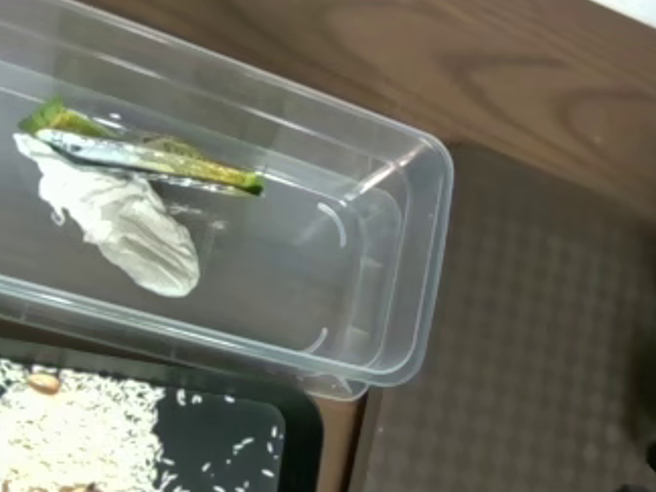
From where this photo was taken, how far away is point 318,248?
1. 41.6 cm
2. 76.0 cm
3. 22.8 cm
1
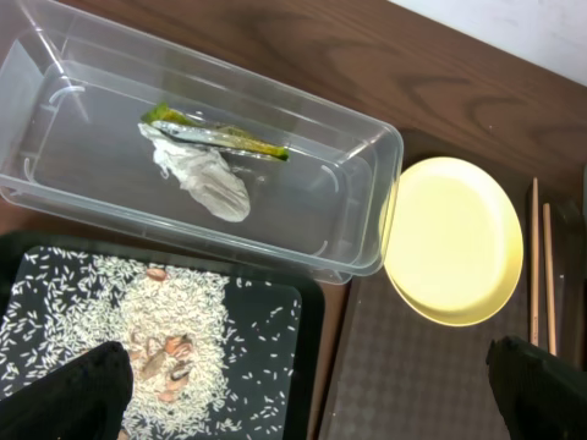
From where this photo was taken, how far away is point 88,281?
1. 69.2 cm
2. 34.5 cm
2
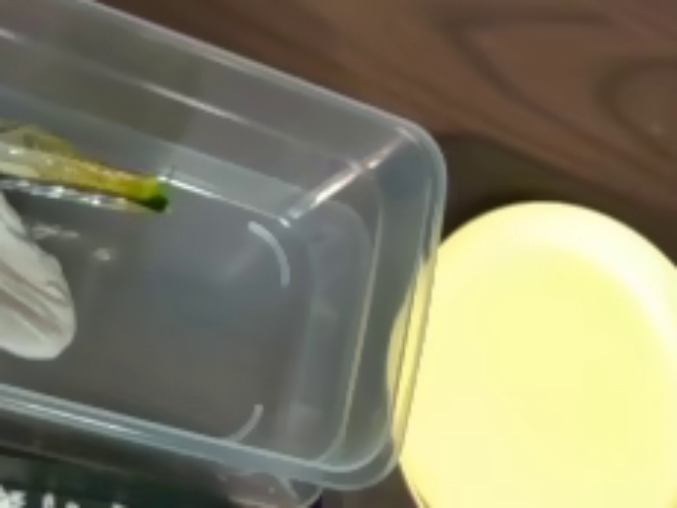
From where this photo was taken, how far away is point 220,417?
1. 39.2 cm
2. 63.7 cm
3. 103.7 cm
1
